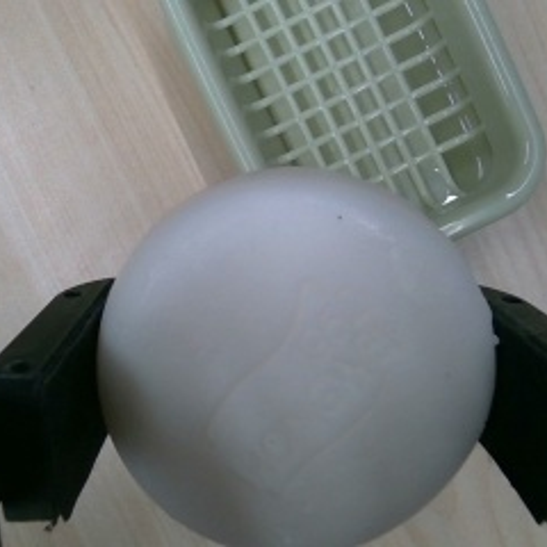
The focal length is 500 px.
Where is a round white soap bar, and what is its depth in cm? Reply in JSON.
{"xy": [297, 349], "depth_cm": 7.0}
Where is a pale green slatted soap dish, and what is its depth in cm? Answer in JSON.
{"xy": [363, 87], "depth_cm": 16.5}
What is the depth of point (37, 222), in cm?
18.7
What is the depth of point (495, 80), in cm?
14.7
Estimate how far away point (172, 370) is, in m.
0.074
